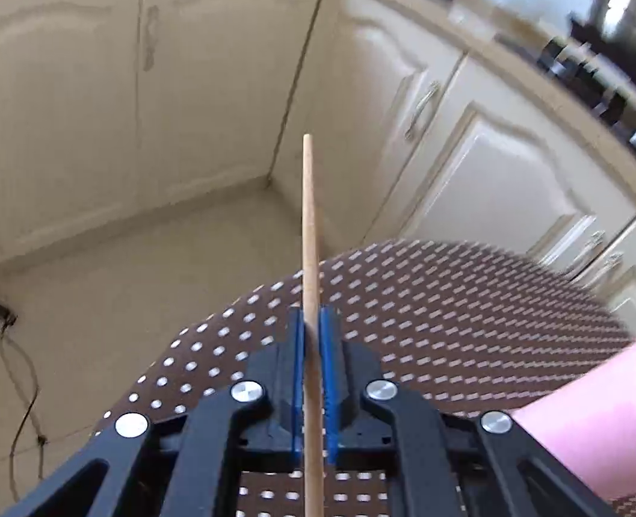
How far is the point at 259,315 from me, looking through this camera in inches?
8.2 in
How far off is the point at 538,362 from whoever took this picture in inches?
9.5 in
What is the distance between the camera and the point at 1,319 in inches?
27.1 in
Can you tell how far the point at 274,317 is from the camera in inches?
8.2 in
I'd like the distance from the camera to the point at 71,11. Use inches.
16.4 in
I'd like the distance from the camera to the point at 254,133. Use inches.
38.6 in
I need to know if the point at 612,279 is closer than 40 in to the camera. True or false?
true
